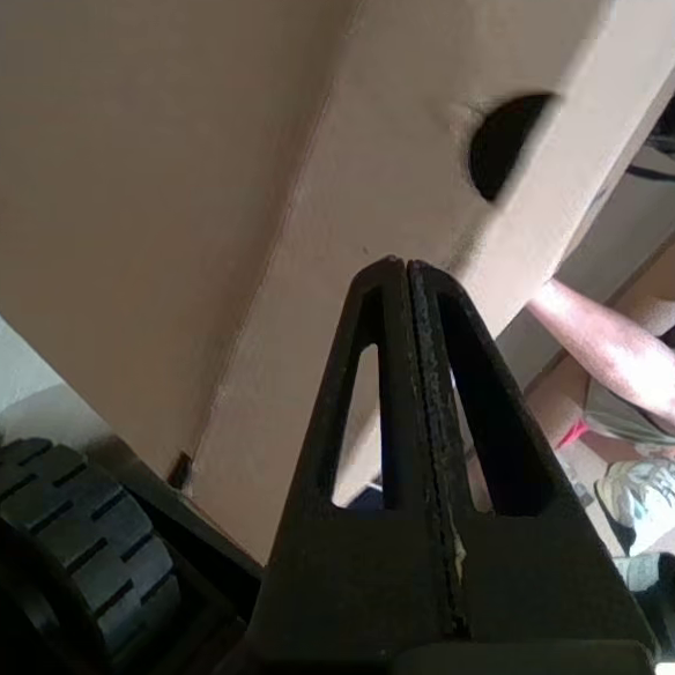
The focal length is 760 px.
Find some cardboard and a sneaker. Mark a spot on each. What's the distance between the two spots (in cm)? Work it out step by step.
Cardboard: at (249, 54), depth ≈ 17.5 cm
Sneaker: at (648, 488), depth ≈ 117.8 cm
Gap in the image plane ≈ 60.7 cm
Depth gap = 117.8 − 17.5 = 100.3 cm
Total distance = √(gap in the image plane² + depth gap²) = √(60.7² + 100.3²) = 117.2 cm
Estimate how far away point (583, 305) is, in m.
1.135
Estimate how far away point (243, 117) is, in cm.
18.1
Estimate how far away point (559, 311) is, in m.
1.140
